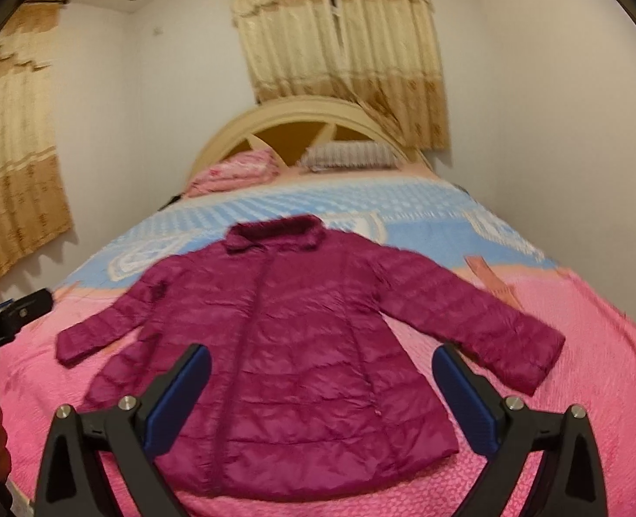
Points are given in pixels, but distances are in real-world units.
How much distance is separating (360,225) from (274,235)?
233 mm

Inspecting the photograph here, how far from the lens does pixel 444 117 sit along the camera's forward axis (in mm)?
1529

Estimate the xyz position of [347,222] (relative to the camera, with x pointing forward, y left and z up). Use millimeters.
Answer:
(744, -83, 102)

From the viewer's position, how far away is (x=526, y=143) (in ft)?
3.85

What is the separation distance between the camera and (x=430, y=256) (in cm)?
53.1

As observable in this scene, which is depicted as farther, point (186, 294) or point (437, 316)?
point (186, 294)

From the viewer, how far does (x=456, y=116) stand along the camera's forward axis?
1.54 m

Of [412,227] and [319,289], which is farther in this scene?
[412,227]

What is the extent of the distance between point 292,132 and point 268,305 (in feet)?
5.38

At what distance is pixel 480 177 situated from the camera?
170.6 cm

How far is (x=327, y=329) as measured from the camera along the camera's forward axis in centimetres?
31.2

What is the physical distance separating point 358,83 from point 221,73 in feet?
3.29

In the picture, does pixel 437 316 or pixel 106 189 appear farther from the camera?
pixel 106 189

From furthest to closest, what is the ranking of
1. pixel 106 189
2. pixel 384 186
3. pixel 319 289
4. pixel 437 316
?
pixel 106 189
pixel 384 186
pixel 319 289
pixel 437 316

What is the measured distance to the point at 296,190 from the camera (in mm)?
1174

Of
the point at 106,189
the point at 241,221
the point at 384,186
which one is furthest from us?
the point at 106,189

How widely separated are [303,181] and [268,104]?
2.544 ft

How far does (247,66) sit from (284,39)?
32.5cm

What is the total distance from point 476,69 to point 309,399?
2196 millimetres

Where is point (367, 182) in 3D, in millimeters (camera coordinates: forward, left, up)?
(1172, -221, 343)

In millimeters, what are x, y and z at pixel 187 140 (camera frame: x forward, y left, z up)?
(1794, 1024, 940)

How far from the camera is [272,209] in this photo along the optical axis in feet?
3.12

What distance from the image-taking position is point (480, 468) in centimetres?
13.7
